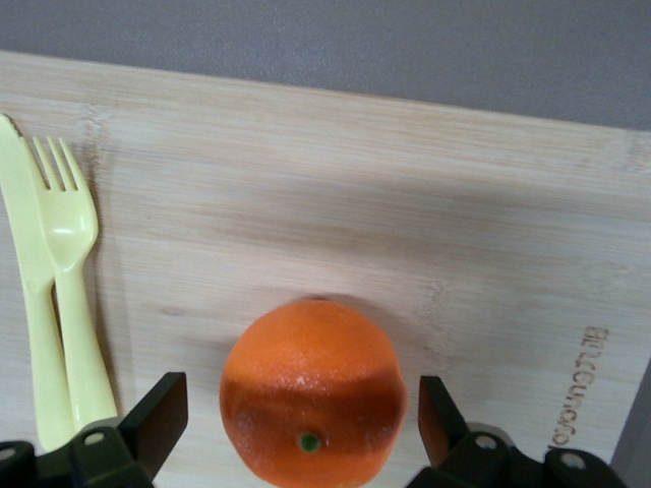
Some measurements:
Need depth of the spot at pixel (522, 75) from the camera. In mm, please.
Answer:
about 164 millimeters
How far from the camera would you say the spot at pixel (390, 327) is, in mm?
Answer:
about 184 millimeters
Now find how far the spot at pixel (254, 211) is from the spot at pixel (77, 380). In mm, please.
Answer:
about 126 millimeters
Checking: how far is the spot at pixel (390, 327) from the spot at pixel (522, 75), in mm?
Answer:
about 123 millimeters
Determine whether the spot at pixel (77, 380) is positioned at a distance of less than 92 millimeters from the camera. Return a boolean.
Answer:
false
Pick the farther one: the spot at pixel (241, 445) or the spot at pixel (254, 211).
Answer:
the spot at pixel (254, 211)
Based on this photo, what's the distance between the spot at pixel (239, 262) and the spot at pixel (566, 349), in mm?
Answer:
about 156 millimeters
